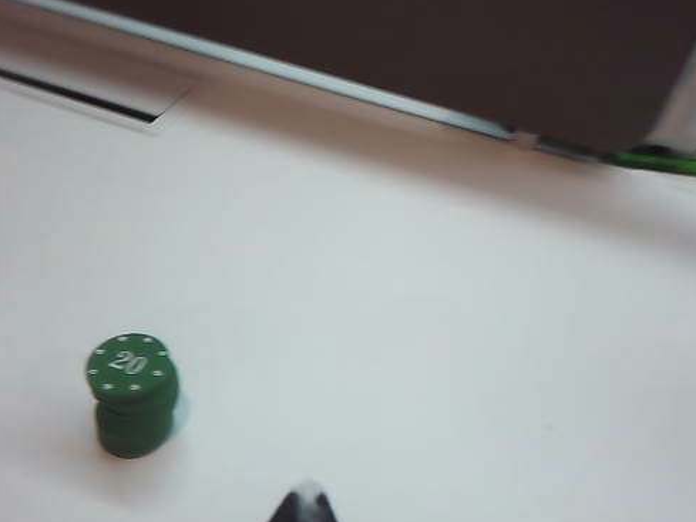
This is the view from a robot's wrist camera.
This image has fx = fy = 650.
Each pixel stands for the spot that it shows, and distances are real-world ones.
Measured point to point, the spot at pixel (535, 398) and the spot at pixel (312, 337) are 5.8 inches apart.
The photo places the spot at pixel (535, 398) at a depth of 16.1 inches.
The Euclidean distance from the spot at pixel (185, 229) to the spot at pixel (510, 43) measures 12.6 inches.
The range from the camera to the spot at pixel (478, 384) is 16.2 inches.
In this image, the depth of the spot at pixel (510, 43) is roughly 22.0 inches.
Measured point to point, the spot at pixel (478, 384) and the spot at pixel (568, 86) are 12.0 inches apart.
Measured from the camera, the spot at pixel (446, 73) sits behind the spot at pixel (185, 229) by 4.4 inches.
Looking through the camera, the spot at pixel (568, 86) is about 22.4 inches away.
